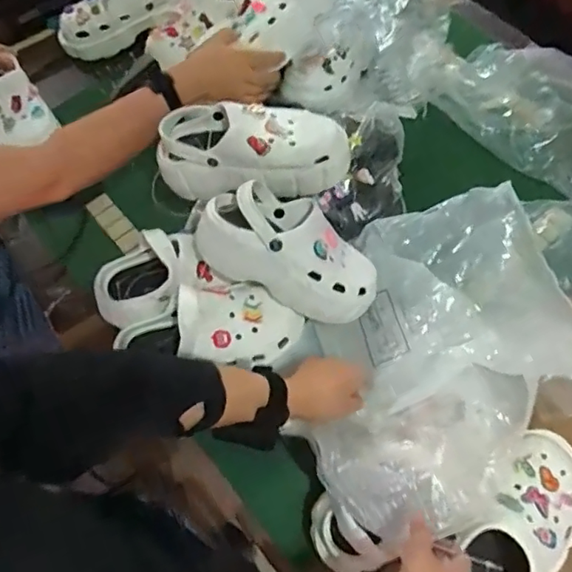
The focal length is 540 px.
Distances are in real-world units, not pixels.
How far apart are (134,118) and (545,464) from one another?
644mm

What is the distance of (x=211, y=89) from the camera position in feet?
2.48

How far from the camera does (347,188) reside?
0.75 metres

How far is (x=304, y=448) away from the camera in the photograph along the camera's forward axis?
26.61 inches

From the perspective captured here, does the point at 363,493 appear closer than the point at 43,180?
Yes

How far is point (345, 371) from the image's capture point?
598 mm

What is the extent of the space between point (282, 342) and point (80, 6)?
27.23 inches

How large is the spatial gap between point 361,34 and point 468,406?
0.59m

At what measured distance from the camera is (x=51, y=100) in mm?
992

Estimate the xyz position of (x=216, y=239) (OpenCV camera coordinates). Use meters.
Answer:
(-0.084, -0.056, 0.647)

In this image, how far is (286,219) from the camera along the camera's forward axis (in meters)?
0.70

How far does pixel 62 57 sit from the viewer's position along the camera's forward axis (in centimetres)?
99.0

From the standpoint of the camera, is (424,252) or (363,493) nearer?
(363,493)

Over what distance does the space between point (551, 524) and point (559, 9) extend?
1.32 meters

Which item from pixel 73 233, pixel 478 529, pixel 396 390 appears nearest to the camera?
pixel 478 529

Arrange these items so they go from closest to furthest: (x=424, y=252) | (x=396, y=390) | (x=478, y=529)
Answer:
(x=478, y=529) → (x=396, y=390) → (x=424, y=252)

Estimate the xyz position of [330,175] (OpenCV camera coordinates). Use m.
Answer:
(0.058, -0.144, 0.700)

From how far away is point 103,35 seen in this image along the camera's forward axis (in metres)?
0.96

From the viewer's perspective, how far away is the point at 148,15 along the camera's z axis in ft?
3.15

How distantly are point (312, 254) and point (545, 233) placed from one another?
36.8cm

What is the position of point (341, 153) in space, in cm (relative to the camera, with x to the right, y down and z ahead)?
(7.0, -16.9, 68.3)

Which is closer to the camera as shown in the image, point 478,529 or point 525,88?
point 478,529

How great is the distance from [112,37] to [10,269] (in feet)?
1.53
